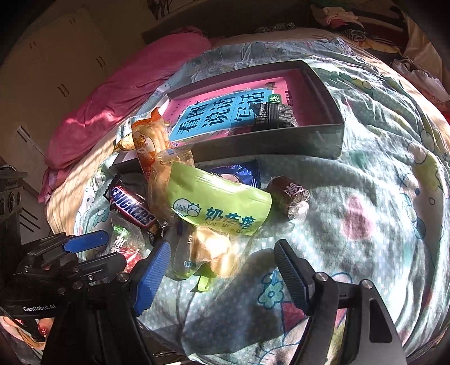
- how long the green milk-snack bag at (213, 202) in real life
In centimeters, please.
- I make the green milk-snack bag at (213, 202) about 7.5 cm.
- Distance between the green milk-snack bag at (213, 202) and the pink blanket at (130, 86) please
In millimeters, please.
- Roughly 731 mm.
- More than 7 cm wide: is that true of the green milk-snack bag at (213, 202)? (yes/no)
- no
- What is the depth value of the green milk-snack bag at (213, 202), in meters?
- Estimated at 0.116 m.
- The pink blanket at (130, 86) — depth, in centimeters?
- 53.6 cm.
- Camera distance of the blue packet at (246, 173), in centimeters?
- Its depth is about 15.1 cm.
